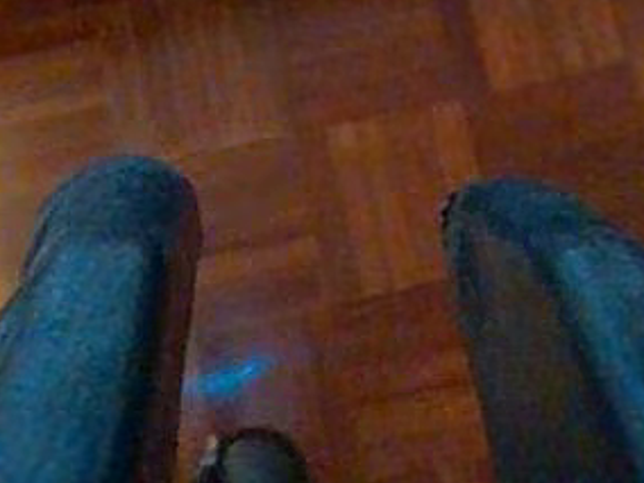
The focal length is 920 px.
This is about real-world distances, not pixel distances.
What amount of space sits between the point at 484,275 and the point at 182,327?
31 millimetres

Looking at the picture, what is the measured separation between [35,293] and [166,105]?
0.63 metres

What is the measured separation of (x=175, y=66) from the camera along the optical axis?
0.68 m

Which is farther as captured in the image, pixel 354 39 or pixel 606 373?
pixel 354 39

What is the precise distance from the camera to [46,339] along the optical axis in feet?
0.21

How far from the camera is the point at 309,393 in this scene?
0.67 meters

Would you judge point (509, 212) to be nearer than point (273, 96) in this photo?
Yes

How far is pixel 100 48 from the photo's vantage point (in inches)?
26.68

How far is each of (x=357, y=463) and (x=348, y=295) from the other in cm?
11.9

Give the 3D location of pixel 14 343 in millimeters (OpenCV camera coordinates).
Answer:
(-22, 7, 63)

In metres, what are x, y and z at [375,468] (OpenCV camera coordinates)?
(0.037, 0.161, 0.671)

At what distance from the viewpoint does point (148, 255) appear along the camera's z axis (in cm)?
7.3

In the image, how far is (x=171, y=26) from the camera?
0.68m

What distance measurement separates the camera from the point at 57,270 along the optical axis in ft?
0.23

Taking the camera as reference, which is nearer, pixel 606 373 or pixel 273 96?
pixel 606 373

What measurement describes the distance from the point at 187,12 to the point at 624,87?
1.113ft

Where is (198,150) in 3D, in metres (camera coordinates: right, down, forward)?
(-0.094, -0.069, 0.680)

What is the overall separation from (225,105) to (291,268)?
0.436ft

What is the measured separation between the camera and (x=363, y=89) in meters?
0.69

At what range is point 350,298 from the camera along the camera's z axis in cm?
67.8

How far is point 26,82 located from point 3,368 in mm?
661
